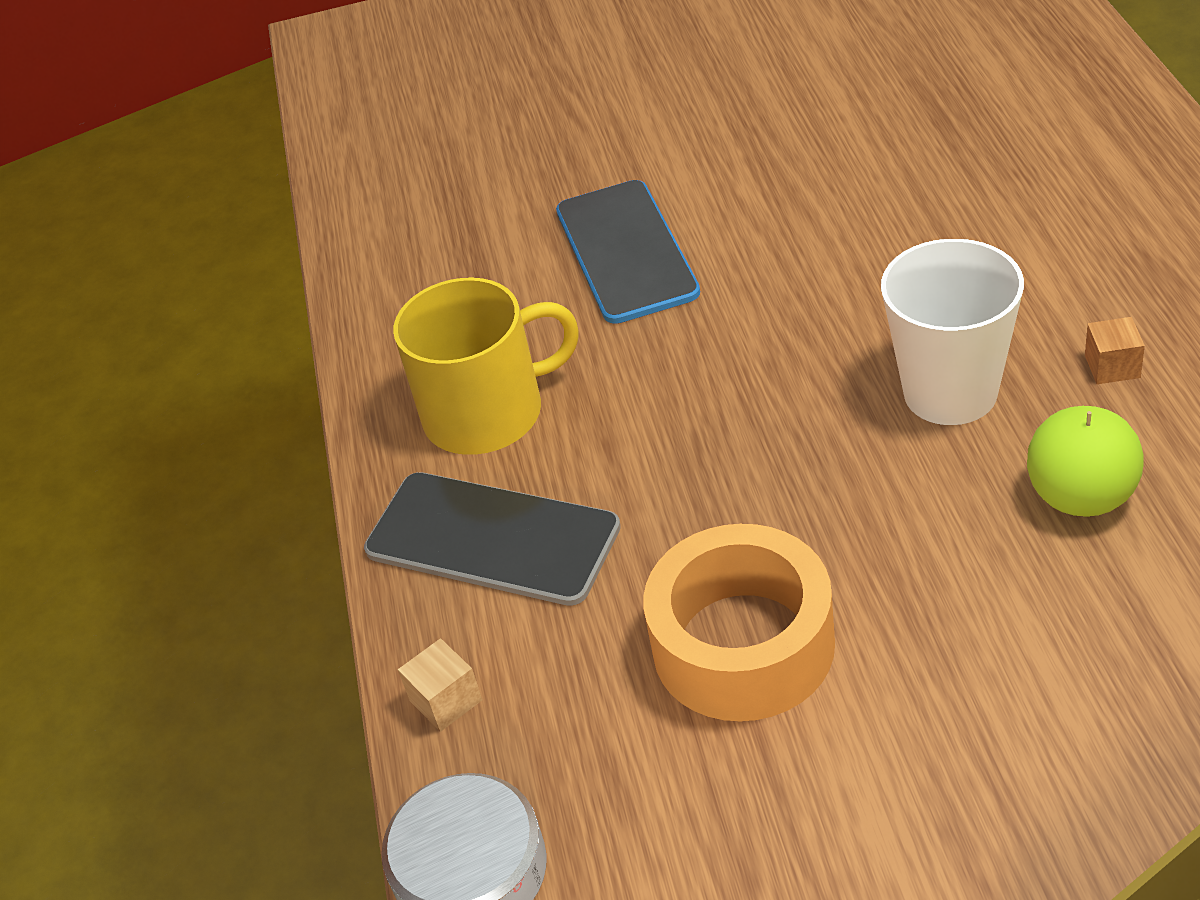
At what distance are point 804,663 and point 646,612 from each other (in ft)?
0.31

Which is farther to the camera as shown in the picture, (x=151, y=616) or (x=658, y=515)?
(x=151, y=616)

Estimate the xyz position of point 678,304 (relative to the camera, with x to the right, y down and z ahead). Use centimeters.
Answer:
(5.7, -10.6, 119.5)

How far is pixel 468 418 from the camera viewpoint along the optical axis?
1.10 m

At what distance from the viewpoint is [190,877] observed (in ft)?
6.57

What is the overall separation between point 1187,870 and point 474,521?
0.48 meters

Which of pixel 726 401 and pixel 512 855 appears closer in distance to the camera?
pixel 512 855

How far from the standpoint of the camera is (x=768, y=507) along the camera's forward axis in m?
1.05

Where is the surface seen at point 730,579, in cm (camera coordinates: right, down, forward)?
(7.9, 7.8, 99.2)

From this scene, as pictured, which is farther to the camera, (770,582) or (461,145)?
(461,145)

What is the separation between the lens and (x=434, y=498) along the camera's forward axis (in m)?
1.09

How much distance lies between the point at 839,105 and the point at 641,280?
0.26 metres

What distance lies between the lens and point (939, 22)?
4.603 feet

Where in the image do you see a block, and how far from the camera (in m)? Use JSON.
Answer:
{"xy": [1114, 350], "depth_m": 1.062}

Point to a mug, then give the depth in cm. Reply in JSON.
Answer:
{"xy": [484, 382], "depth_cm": 107.7}

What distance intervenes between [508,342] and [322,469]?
1.44 meters

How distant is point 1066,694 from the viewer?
921mm

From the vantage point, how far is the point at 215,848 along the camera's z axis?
2027 millimetres

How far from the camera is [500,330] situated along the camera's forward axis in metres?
1.14
